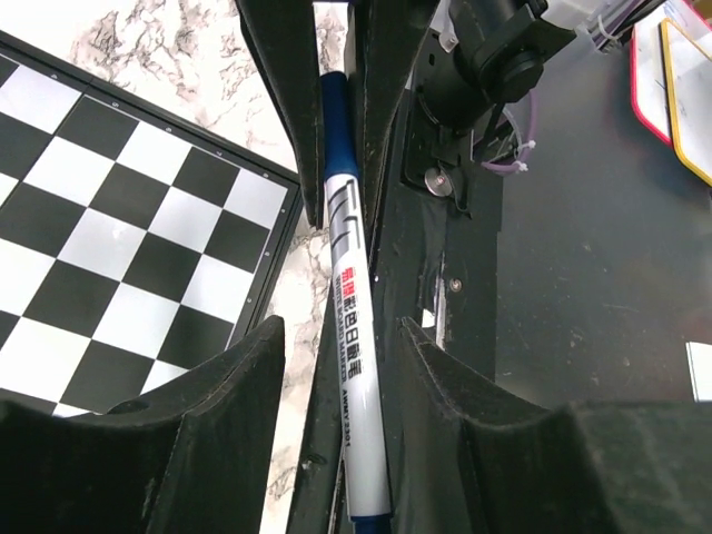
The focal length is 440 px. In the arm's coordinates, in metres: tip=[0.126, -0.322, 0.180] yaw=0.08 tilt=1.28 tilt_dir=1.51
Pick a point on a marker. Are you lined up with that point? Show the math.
Marker: at (362, 419)
Going straight down, the gripper lands at: (340, 327)
Error right in the image ~ -0.008 m, ignoring height (the point only appears right of the landing spot because of the viewpoint)
Error up in the image ~ -0.032 m
Image right, in the arm's axes = (cos(yaw), sin(yaw)) = (cos(0.08), sin(0.08)) = (0.997, 0.080)
Image up, in the arm's axes = (-sin(yaw), cos(yaw)) = (-0.080, 0.997)
Move = error right * image right + error up * image up = -0.008 * (0.997, 0.080) + (-0.032) * (-0.080, 0.997) = (-0.005, -0.033) m
New position = tip + move = (0.126, -0.322) + (-0.005, -0.033) = (0.121, -0.355) m
Length of the move = sqrt((-0.005)**2 + (-0.033)**2) = 0.033 m
Lined up (within 0.02 m)? 0.033 >= 0.02, so no
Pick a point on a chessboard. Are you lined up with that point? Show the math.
Chessboard: at (147, 230)
Going straight down, the gripper lands at: (340, 327)
Error right in the image ~ -0.076 m
Error up in the image ~ 0.085 m
Image right, in the arm's axes = (cos(yaw), sin(yaw)) = (cos(0.08), sin(0.08)) = (0.997, 0.080)
Image up, in the arm's axes = (-sin(yaw), cos(yaw)) = (-0.080, 0.997)
Move = error right * image right + error up * image up = -0.076 * (0.997, 0.080) + 0.085 * (-0.080, 0.997) = (-0.083, 0.079) m
New position = tip + move = (0.126, -0.322) + (-0.083, 0.079) = (0.043, -0.243) m
Length of the move = sqrt((-0.083)**2 + 0.079**2) = 0.115 m
Lined up (within 0.02 m)? 0.115 >= 0.02, so no
